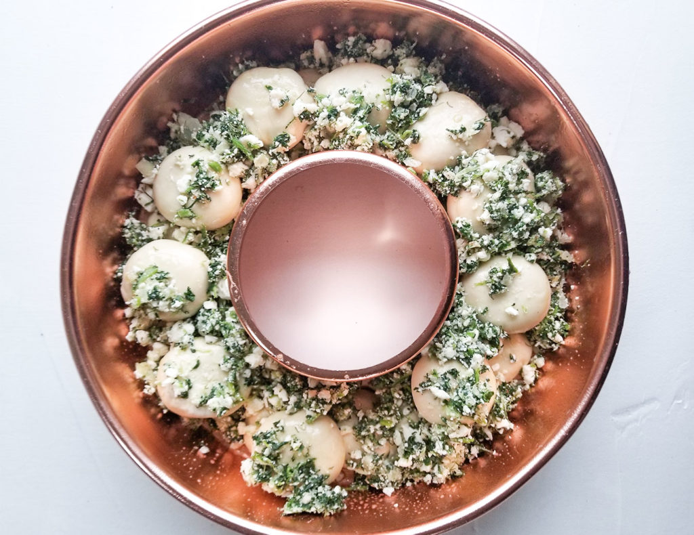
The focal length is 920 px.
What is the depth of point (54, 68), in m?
0.418
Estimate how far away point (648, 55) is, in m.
0.421
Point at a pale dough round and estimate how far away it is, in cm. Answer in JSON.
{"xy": [312, 440], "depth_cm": 38.7}
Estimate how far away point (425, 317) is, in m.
0.386
